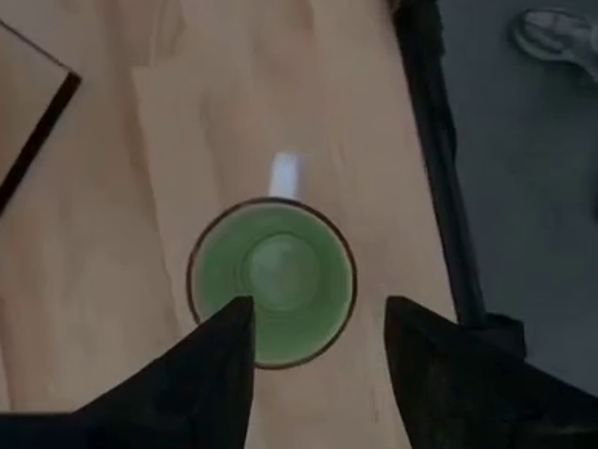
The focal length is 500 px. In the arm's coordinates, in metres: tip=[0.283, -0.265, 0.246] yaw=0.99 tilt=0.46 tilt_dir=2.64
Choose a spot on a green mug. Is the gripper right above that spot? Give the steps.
Green mug: pixel (271, 282)
Going straight down, the gripper lands at: (312, 305)
Error right in the picture ≈ -0.023 m
Error up in the picture ≈ 0.013 m
Picture right, in the arm's axes = (cos(yaw), sin(yaw)) = (cos(0.99), sin(0.99)) = (0.549, 0.836)
Picture up, in the arm's axes = (-sin(yaw), cos(yaw)) = (-0.836, 0.549)
Move = error right × picture right + error up × picture up = -0.023 × (0.549, 0.836) + 0.013 × (-0.836, 0.549) = (-0.023, -0.012) m
New position = tip + move = (0.283, -0.265) + (-0.023, -0.012) = (0.260, -0.277) m
Distance to move = √((-0.023)² + (-0.012)²) = 0.026 m
Lined up (within 0.02 m)? 0.026 ≥ 0.02, so no
